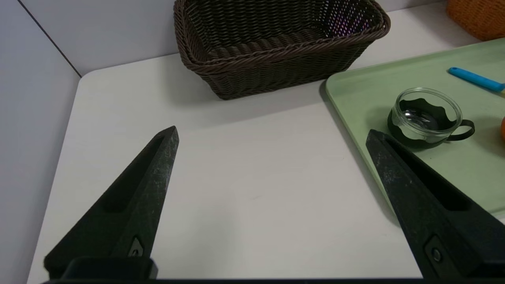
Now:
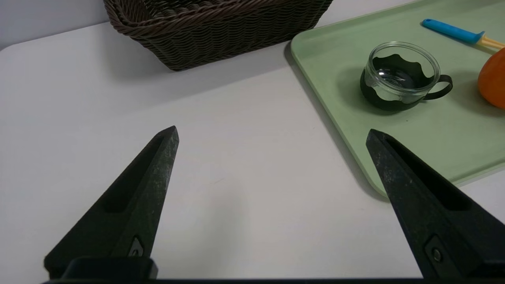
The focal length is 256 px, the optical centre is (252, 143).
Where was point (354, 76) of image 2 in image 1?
[382, 115]
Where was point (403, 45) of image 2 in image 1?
[427, 91]
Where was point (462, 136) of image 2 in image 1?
[484, 177]
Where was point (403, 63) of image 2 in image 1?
[428, 106]
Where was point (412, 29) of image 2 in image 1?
[439, 76]
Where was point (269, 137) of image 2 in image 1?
[302, 162]
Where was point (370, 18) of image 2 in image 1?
[399, 64]
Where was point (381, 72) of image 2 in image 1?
[407, 113]
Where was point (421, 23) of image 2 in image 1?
[448, 71]
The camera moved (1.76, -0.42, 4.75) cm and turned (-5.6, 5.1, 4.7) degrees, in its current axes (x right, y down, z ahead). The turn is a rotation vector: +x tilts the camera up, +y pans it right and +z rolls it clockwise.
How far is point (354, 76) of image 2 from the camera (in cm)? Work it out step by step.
Match in image 1: (382, 115)
Lens distortion: small
Without the rotation = (382, 115) rotated by (5.6, -5.1, -4.7) degrees = (353, 81)
Parallax in y = 81 - 76 = 5 px, too small to triangulate
Depth ~ 33.7 cm
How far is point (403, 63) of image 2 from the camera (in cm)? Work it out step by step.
Match in image 1: (428, 106)
Lens distortion: small
Without the rotation = (428, 106) rotated by (5.6, -5.1, -4.7) degrees = (395, 70)
Parallax in x = 395 - 403 = -8 px, too small to triangulate
Depth ~ 31.1 cm
